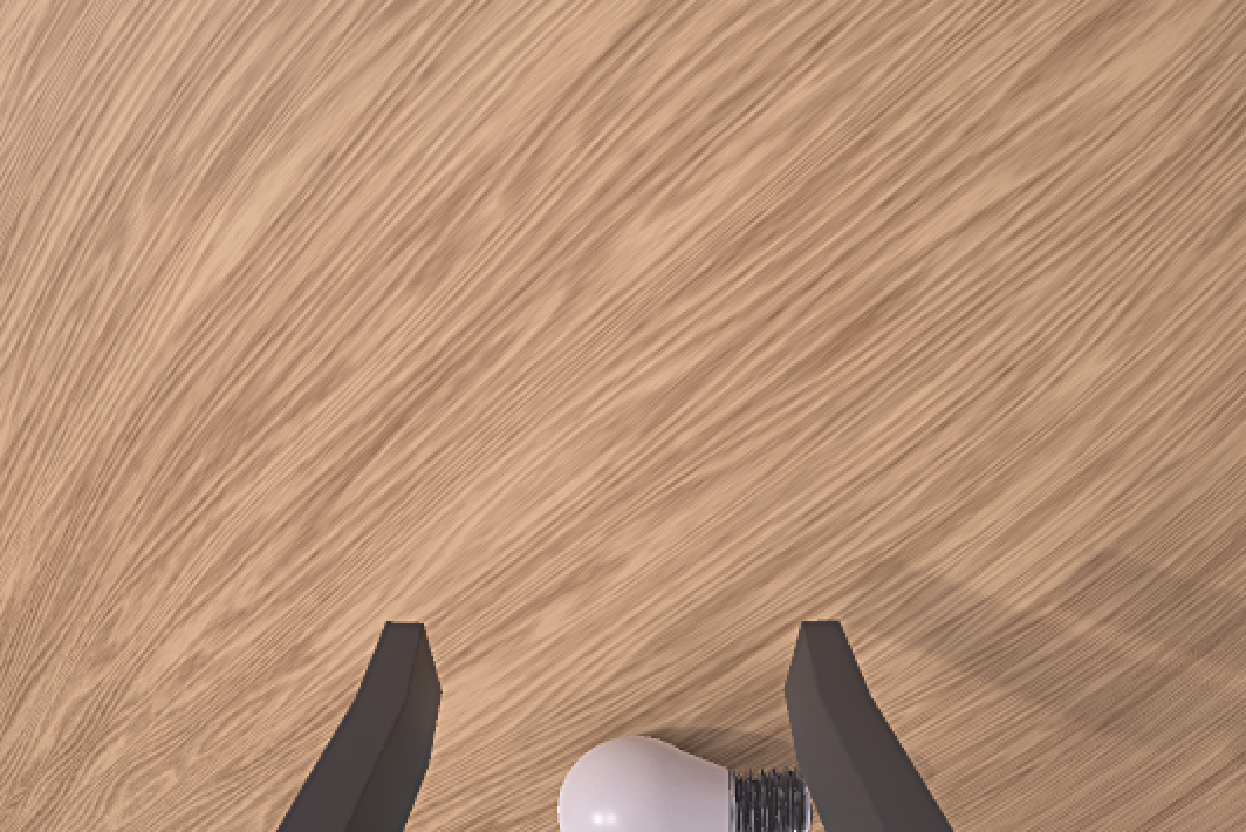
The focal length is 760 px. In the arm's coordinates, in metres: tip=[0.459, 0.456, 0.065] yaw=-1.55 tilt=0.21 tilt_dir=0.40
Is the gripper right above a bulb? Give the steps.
Bulb: at (675, 798)
Where the gripper would land: (632, 490)
Error right in the image ~ 0.016 m
Error up in the image ~ -0.086 m
Image right, in the arm's axes = (cos(yaw), sin(yaw)) = (cos(-1.55), sin(-1.55)) = (0.021, -1.000)
Image up, in the arm's axes = (-sin(yaw), cos(yaw)) = (1.000, 0.021)
Move = error right * image right + error up * image up = 0.016 * (0.021, -1.000) + (-0.086) * (1.000, 0.021) = (-0.086, -0.018) m
Goal = tip + move = (0.459, 0.456) + (-0.086, -0.018) = (0.373, 0.438) m
Distance to move = sqrt((-0.086)**2 + (-0.018)**2) = 0.088 m
Lined up (within 0.02 m)? 0.088 >= 0.02, so no
